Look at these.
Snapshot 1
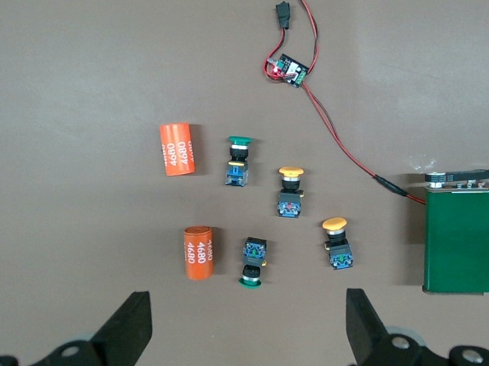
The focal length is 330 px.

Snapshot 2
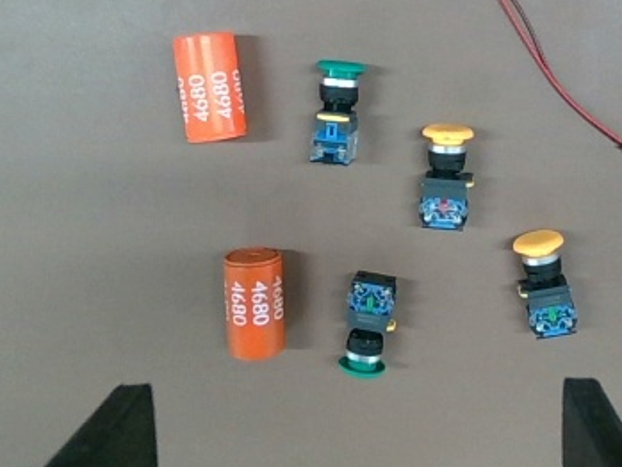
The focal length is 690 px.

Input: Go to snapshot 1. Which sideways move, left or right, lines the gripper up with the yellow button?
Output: right
